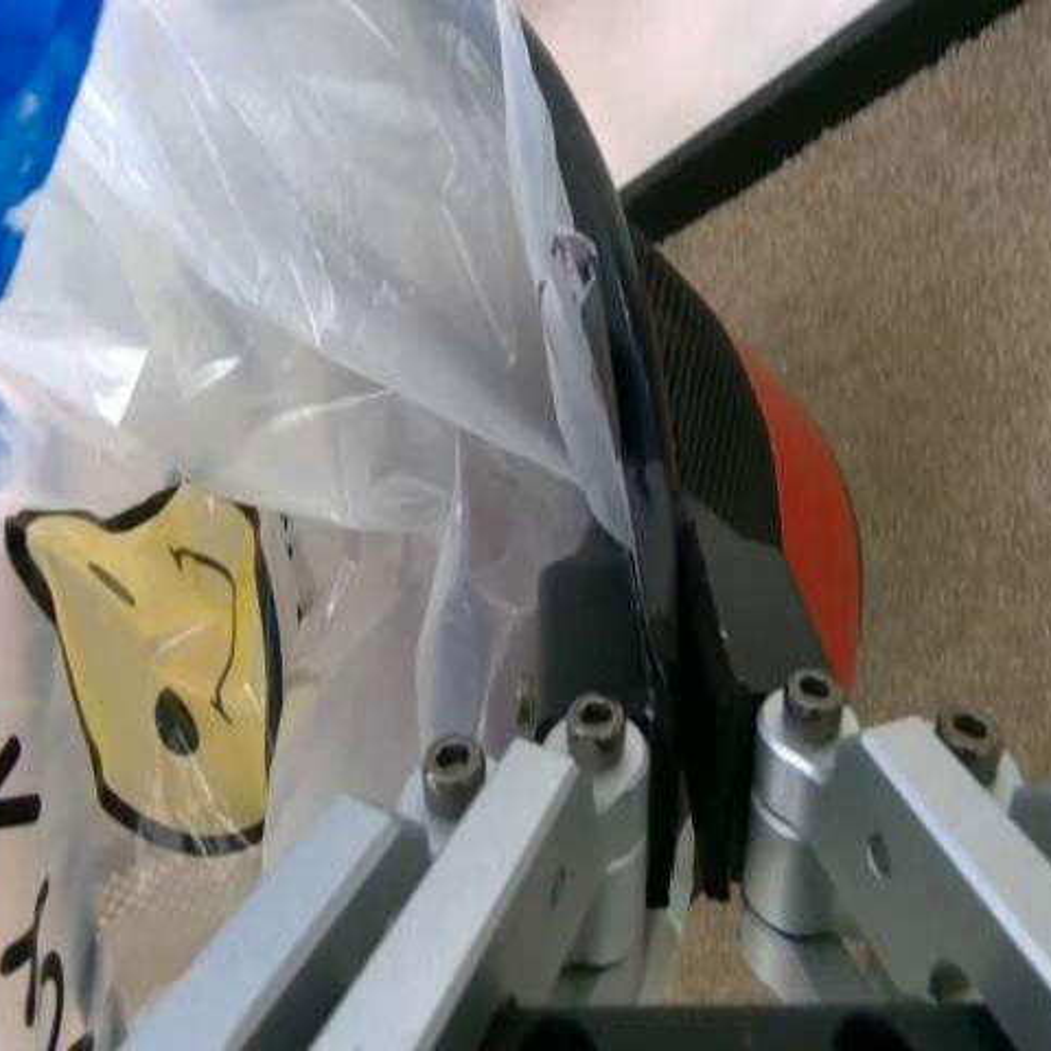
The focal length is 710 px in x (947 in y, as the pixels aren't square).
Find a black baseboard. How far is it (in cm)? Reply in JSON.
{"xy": [767, 119], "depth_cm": 45.3}
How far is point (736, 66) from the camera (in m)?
0.428
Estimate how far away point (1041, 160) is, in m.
0.386
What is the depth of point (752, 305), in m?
0.475
